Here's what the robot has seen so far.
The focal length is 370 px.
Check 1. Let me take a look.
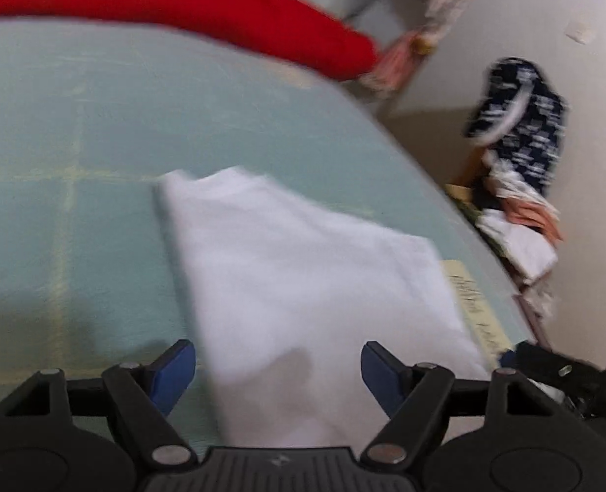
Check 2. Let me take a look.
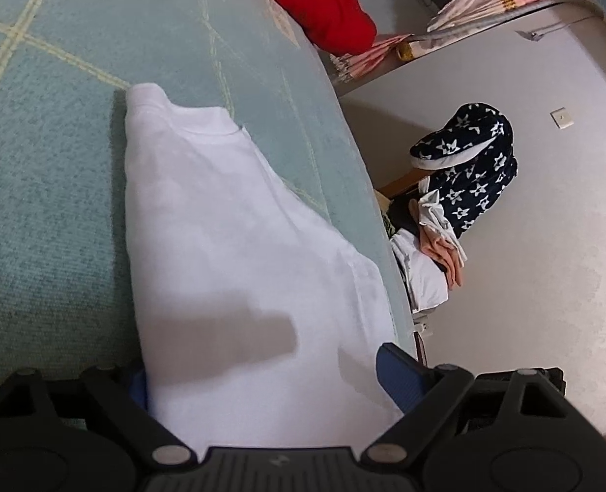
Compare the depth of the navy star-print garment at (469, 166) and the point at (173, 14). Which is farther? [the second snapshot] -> The navy star-print garment at (469, 166) is farther.
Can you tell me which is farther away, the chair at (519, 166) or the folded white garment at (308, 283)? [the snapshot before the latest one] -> The chair is farther.
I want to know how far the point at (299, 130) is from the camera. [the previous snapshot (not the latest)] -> Its depth is about 47.5 cm.
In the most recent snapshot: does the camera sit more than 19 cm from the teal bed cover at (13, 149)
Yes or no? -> no
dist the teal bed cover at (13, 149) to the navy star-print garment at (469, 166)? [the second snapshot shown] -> Somewhere around 123.7 cm.
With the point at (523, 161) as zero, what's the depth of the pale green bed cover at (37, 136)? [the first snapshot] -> Looks like -85.6 cm.
